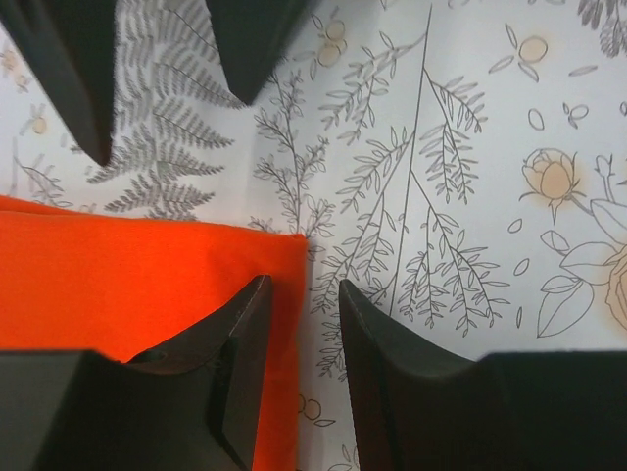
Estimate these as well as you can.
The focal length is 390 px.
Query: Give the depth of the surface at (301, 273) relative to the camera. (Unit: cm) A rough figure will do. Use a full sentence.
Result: The distance from the camera to the surface at (301, 273) comes out to 16 centimeters.
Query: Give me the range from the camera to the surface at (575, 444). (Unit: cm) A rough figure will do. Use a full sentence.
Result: Relative to the camera, the surface at (575, 444) sits at a depth of 3 centimeters.
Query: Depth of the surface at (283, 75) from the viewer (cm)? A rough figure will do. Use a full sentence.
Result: The depth of the surface at (283, 75) is 17 centimeters.
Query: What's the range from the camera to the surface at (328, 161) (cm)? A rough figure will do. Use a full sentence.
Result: The picture puts the surface at (328, 161) at a depth of 16 centimeters.
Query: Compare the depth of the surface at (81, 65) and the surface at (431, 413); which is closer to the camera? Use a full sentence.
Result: Out of the surface at (81, 65) and the surface at (431, 413), closest to the camera is the surface at (431, 413).
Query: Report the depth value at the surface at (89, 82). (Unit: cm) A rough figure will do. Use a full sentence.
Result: The z-distance from the camera to the surface at (89, 82) is 9 centimeters.
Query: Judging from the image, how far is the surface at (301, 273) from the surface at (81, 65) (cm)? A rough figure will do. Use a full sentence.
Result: The straight-line distance between the surface at (301, 273) and the surface at (81, 65) is 10 centimeters.
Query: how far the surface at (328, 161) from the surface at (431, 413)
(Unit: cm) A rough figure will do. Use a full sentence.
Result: A string stretched from the surface at (328, 161) to the surface at (431, 413) would measure 13 centimeters.
